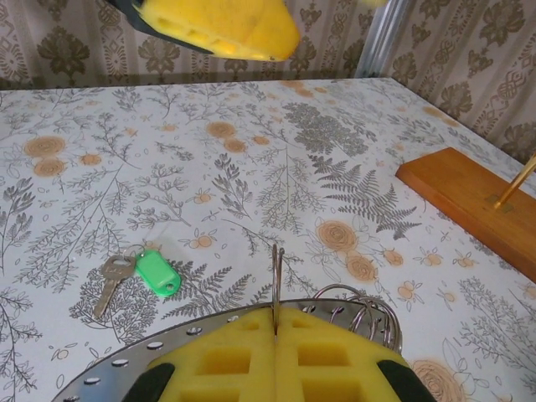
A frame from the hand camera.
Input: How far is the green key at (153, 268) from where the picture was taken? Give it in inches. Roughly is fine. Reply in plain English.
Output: The z-distance from the camera to the green key at (153, 268) is 10 inches.
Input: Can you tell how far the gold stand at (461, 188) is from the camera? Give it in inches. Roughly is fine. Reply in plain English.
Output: The distance from the camera to the gold stand at (461, 188) is 16 inches.
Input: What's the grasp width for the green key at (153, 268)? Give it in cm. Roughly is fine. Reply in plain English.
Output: The green key at (153, 268) is roughly 2 centimetres across.
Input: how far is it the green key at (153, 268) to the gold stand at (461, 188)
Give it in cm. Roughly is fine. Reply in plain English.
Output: The green key at (153, 268) and the gold stand at (461, 188) are 36 centimetres apart.
